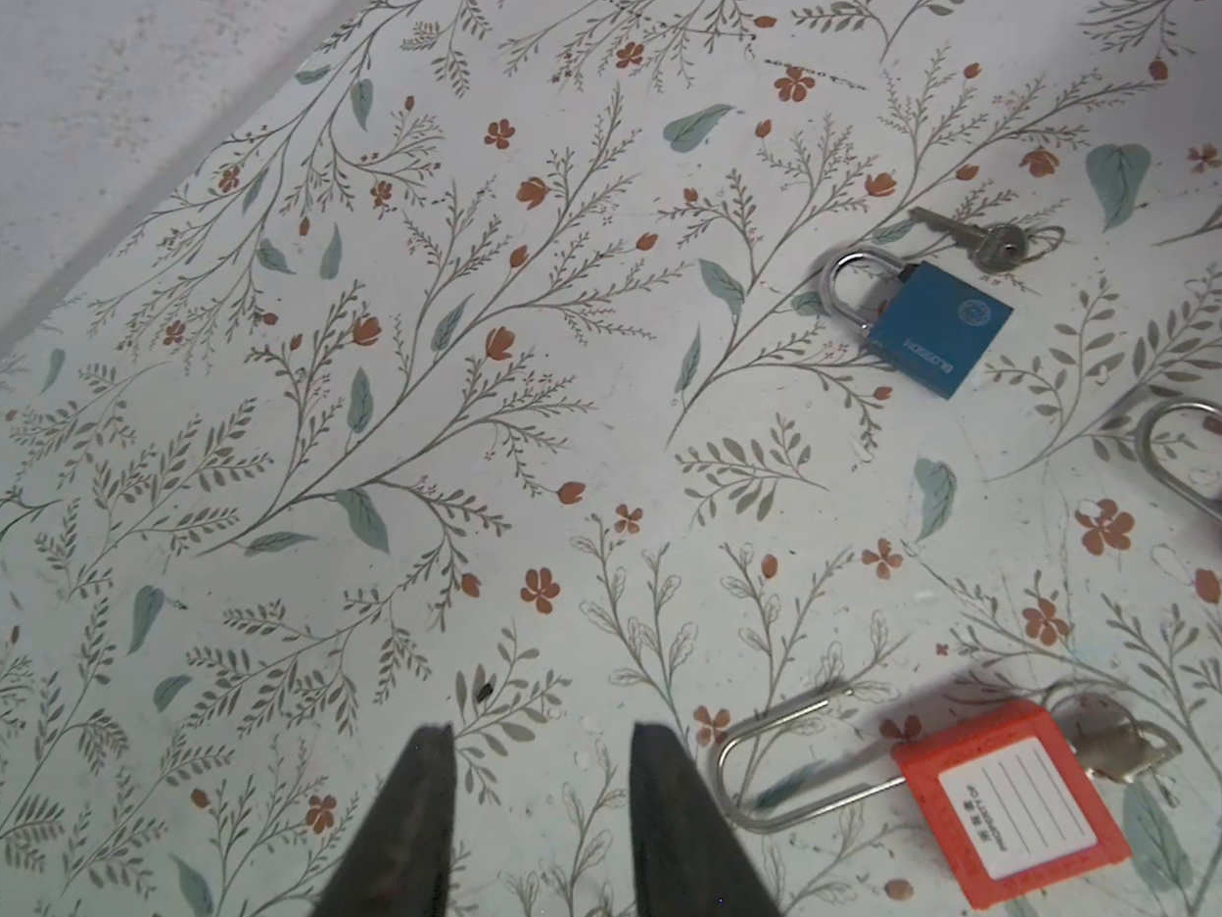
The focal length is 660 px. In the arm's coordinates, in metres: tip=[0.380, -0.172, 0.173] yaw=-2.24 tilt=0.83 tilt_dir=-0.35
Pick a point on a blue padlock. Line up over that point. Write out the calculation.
Blue padlock: at (939, 323)
Spot straight below the gripper: (681, 669)
Error right in the picture ≈ 0.102 m
Error up in the picture ≈ 0.111 m
Picture right, in the arm's axes = (cos(yaw), sin(yaw)) = (cos(-2.24), sin(-2.24)) = (-0.620, -0.784)
Picture up, in the arm's axes = (-sin(yaw), cos(yaw)) = (0.784, -0.620)
Move = error right · picture right + error up · picture up = 0.102 · (-0.620, -0.784) + 0.111 · (0.784, -0.620) = (0.024, -0.149) m
Target = tip + move = (0.380, -0.172) + (0.024, -0.149) = (0.404, -0.321) m
Length of the move = √(0.024² + (-0.149)²) = 0.151 m
Lined up to begin with (within 0.02 m)? 0.151 ≥ 0.02, so no
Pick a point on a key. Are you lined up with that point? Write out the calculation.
Key: at (998, 246)
Spot straight below the gripper: (681, 669)
Error right in the picture ≈ 0.130 m
Error up in the picture ≈ 0.142 m
Picture right, in the arm's axes = (cos(yaw), sin(yaw)) = (cos(-2.24), sin(-2.24)) = (-0.620, -0.784)
Picture up, in the arm's axes = (-sin(yaw), cos(yaw)) = (0.784, -0.620)
Move = error right · picture right + error up · picture up = 0.130 · (-0.620, -0.784) + 0.142 · (0.784, -0.620) = (0.031, -0.190) m
Target = tip + move = (0.380, -0.172) + (0.031, -0.190) = (0.411, -0.362) m
Length of the move = √(0.031² + (-0.190)²) = 0.193 m
Lined up (within 0.02 m)? 0.193 ≥ 0.02, so no
